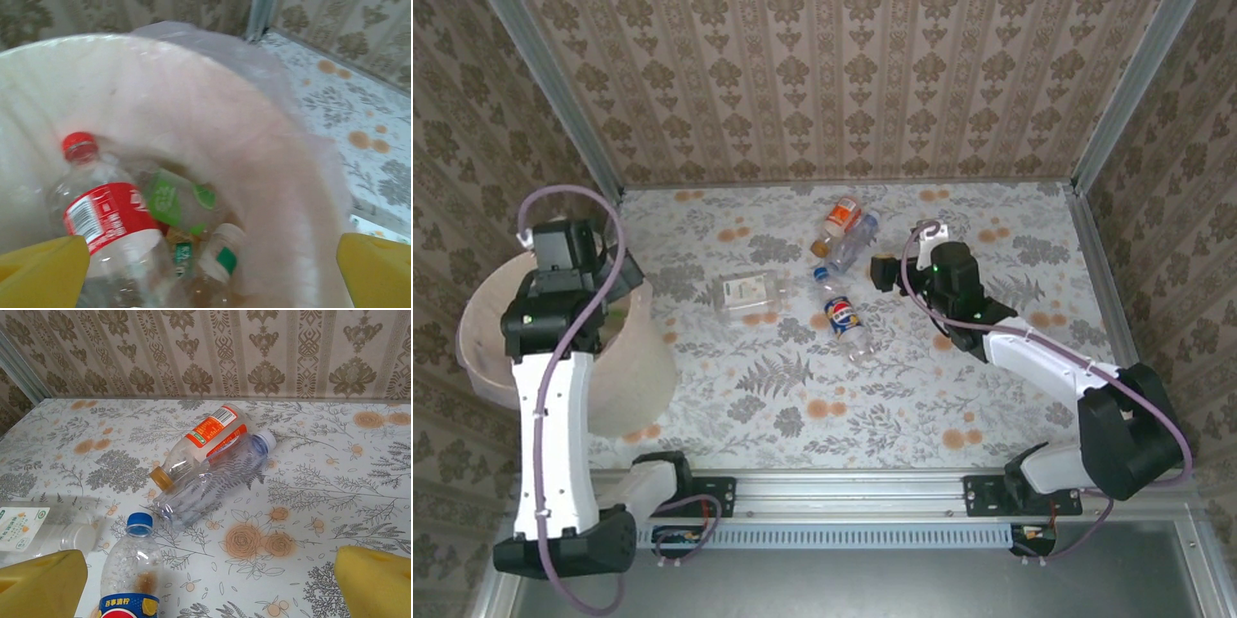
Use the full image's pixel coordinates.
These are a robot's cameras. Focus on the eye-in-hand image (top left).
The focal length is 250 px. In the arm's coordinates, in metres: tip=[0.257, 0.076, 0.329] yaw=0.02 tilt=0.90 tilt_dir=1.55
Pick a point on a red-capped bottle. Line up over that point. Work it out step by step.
Red-capped bottle: at (106, 219)
Going straight down, the gripper lands at: (203, 263)
Error right in the picture ≈ -0.072 m
Error up in the picture ≈ 0.025 m
Picture right, in the arm's axes = (cos(yaw), sin(yaw)) = (cos(0.02), sin(0.02)) = (1.000, 0.020)
Picture up, in the arm's axes = (-sin(yaw), cos(yaw)) = (-0.020, 1.000)
Move = error right × picture right + error up × picture up = -0.072 × (1.000, 0.020) + 0.025 × (-0.020, 1.000) = (-0.072, 0.024) m
Goal = tip + move = (0.257, 0.076) + (-0.072, 0.024) = (0.185, 0.100) m
Distance to move = √((-0.072)² + 0.024²) = 0.076 m
Already lined up (within 0.02 m)? 0.076 ≥ 0.02, so no
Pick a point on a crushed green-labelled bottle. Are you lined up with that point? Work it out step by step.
Crushed green-labelled bottle: at (170, 202)
Going straight down, the gripper lands at: (203, 263)
Error right in the picture ≈ -0.037 m
Error up in the picture ≈ 0.062 m
Picture right, in the arm's axes = (cos(yaw), sin(yaw)) = (cos(0.02), sin(0.02)) = (1.000, 0.020)
Picture up, in the arm's axes = (-sin(yaw), cos(yaw)) = (-0.020, 1.000)
Move = error right × picture right + error up × picture up = -0.037 × (1.000, 0.020) + 0.062 × (-0.020, 1.000) = (-0.038, 0.061) m
Goal = tip + move = (0.257, 0.076) + (-0.038, 0.061) = (0.219, 0.137) m
Distance to move = √((-0.038)² + 0.061²) = 0.072 m
Lined up (within 0.02 m)? 0.072 ≥ 0.02, so no
